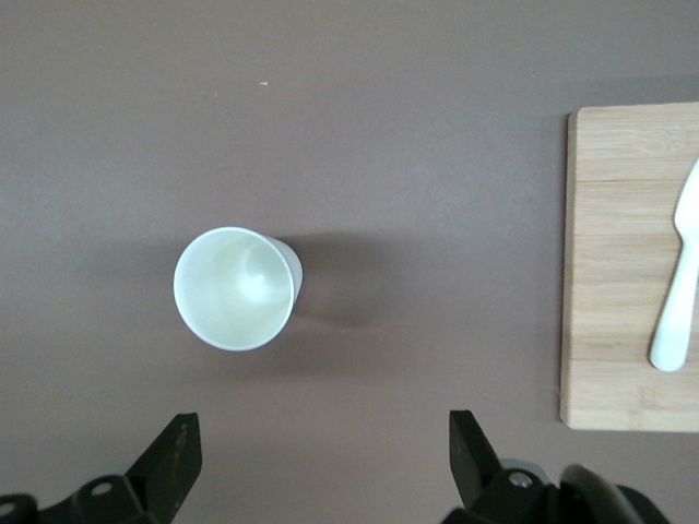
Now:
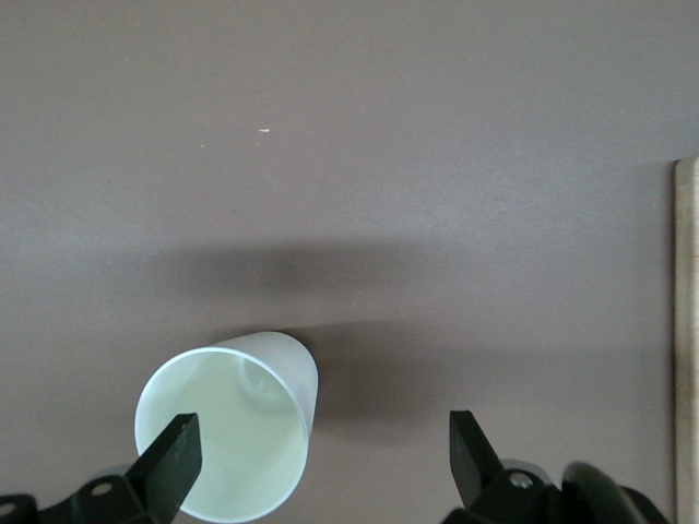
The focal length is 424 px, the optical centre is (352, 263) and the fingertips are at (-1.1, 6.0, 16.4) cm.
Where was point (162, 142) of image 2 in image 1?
[183, 91]
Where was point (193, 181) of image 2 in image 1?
[208, 122]
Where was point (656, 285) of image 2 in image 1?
[553, 207]
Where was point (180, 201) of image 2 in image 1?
[198, 137]
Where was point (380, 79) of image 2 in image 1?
[354, 44]
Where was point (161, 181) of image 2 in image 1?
[182, 122]
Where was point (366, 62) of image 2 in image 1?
[343, 31]
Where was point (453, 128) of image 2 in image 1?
[408, 84]
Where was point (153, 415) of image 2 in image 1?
[185, 281]
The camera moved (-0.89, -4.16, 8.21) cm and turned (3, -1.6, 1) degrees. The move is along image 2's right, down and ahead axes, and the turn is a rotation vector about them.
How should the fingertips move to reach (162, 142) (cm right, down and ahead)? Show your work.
In image 1: (183, 91)
Lens distortion: small
Without the rotation = (183, 91) rotated by (-3, 1.6, -1) degrees = (197, 121)
Shift in x = 197 - 162 = 35 px
Pixels from centre = 197 - 352 = -155 px
Depth = (focal length × move right - pixels from centre × move ahead) / shift = (424 × (-0.89) - (-155) × 8.21) / 35 = (-377.36 - (-1272.55)) / 35 = 895.19 / 35 = 25.6 cm
Right of the camera = (x - centre x) × depth / focal length = (162 - 352) × 25.6 / 424 = -11.5 cm
Down from the camera = (y - centre y) × depth / focal length = (142 - 263) × 25.6 / 424 = -7.3 cm
From the fingertips = (right, down, depth) - fingertips = (-11.5, -7.3, 25.6) - (-1.1, 6.0, 16.4) = (-10.4, -13.3, 9.2) cm
Would closing now pinch that exact spot? no
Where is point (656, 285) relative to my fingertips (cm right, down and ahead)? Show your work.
In image 1: (553, 207)
Lens distortion: small
Without the rotation = (553, 207) rotated by (-3, 1.6, -1) degrees = (566, 225)
Shift in x = 566 - 656 = -90 px
Pixels from centre = 566 - 352 = 214 px
Depth = (focal length × move right - pixels from centre × move ahead) / shift = (424 × (-0.89) - 214 × 8.21) / (-90) = (-377.36 - 1756.94) / (-90) = -2134.3 / (-90) = 23.7 cm
Right of the camera ≈ 17.2 cm
Down from the camera ≈ 1.2 cm
From the fingertips = (right, down, depth) - fingertips = (17.2, 1.2, 23.7) - (-1.1, 6.0, 16.4) = (18.3, -4.8, 7.3) cm
Would closing now pinch that exact spot? no
